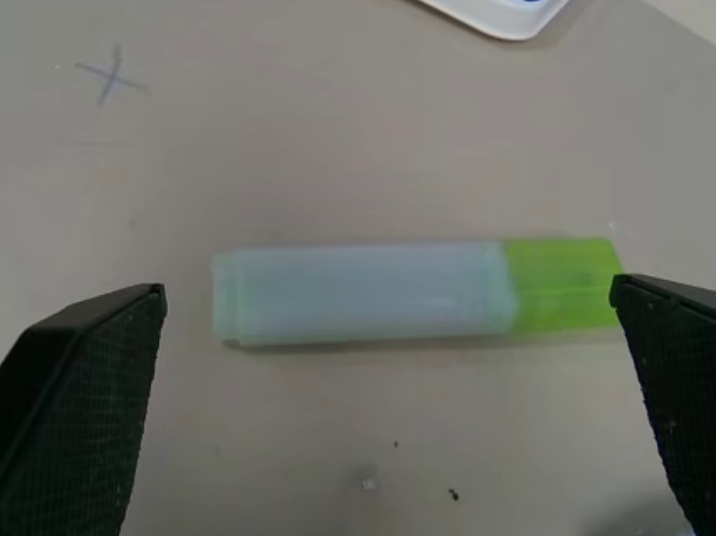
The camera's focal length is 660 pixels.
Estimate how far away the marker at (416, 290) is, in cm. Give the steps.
True size ~ 2.6 cm
Opposite edges: (415, 243), (418, 339)
Apparent size = sqrt((418 - 415)**2 + (339 - 243)**2) = 96 px
Distance = focal length * true size / apparent size = 660 * 2.6 / 96 = 17.9 cm
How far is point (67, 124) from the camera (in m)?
0.209
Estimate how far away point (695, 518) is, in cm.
7.8
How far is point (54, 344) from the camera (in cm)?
7.2
